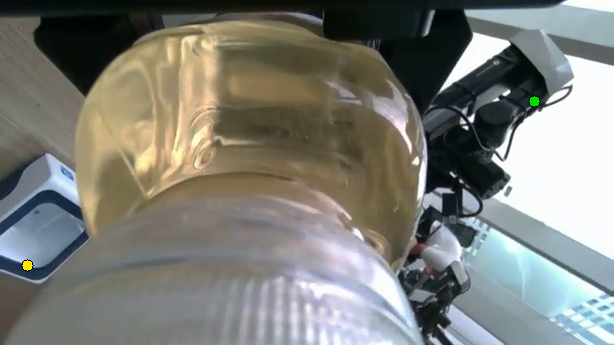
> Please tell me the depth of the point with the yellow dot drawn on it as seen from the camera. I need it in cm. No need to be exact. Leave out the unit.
37
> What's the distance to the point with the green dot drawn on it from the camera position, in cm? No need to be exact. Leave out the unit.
55
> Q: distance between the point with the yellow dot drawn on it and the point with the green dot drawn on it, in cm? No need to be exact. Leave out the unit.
79
